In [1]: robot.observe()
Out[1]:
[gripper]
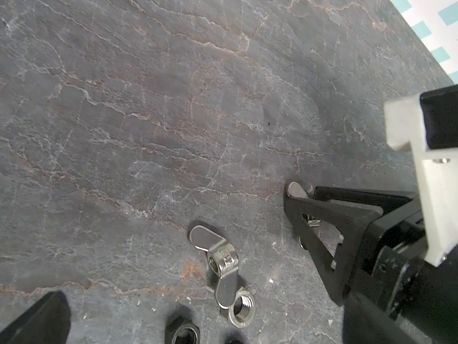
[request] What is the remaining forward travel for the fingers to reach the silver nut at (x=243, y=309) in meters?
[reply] 0.077 metres
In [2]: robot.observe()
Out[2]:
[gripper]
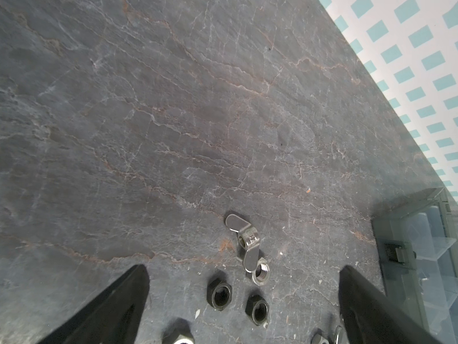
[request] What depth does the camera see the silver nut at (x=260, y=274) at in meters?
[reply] 0.207 metres
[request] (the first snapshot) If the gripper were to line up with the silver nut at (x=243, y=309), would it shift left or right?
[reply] Right
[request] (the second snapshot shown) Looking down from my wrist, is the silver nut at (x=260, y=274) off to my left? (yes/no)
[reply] No
